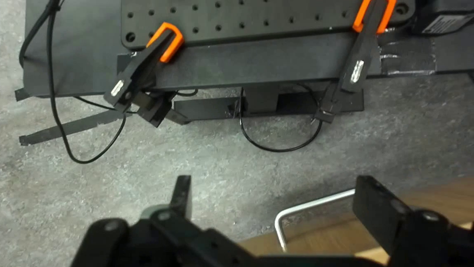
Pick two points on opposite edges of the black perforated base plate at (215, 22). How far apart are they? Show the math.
Real size ≈ 23.9 cm
Opposite edges: (122, 24), (351, 24)
Size in the image = 351 - 122 = 229 px
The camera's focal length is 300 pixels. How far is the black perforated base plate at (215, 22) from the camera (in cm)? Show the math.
Depth = focal length · real size / size in the image = 300 · 23.9 / 229 = 31.3 cm
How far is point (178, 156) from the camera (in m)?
1.13
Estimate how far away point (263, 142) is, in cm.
105.3
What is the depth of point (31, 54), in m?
0.39
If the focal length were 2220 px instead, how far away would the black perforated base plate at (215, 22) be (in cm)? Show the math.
Depth = focal length · real size / size in the image = 2220 · 23.9 / 229 = 231.7 cm
